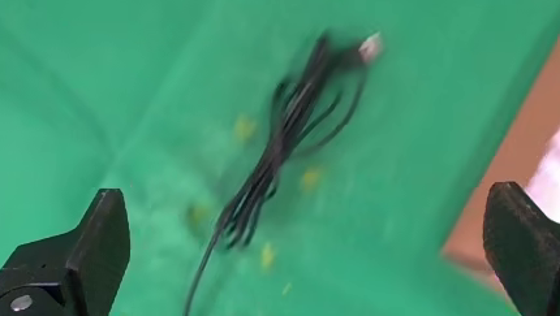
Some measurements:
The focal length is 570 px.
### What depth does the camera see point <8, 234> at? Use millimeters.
Somewhere near 305 millimeters.

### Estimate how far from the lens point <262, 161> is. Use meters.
It's roughly 0.351 meters from the lens.

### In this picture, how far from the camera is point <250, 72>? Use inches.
I'd say 13.6 inches.

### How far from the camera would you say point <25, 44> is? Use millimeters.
The depth is 299 millimeters.

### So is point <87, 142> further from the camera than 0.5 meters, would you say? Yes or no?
No

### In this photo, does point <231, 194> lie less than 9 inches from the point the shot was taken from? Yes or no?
No

